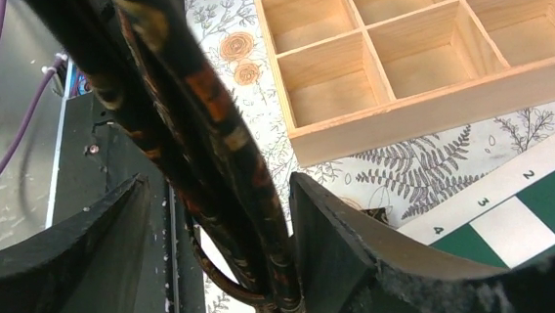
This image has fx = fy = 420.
the wooden tray at column 456, row 30 horizontal side vs hand: Right
remaining stroke from the jaw tips to the wooden tray at column 456, row 30: 20.1 centimetres
